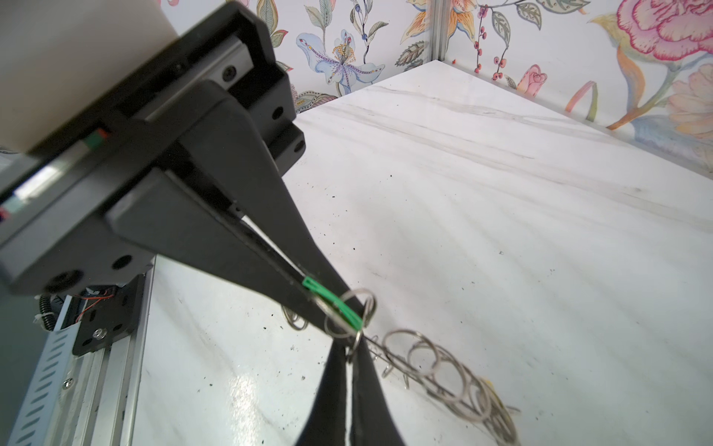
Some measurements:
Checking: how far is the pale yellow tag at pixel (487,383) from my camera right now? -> 220 millimeters
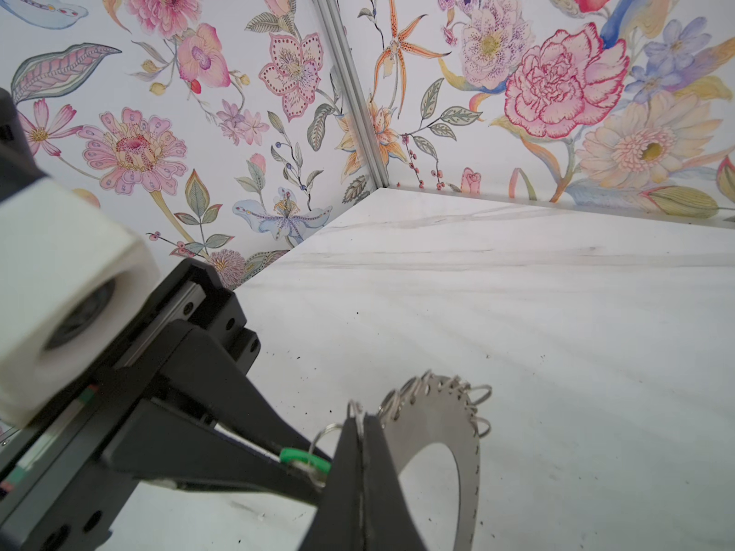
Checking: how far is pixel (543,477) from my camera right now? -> 239 millimeters
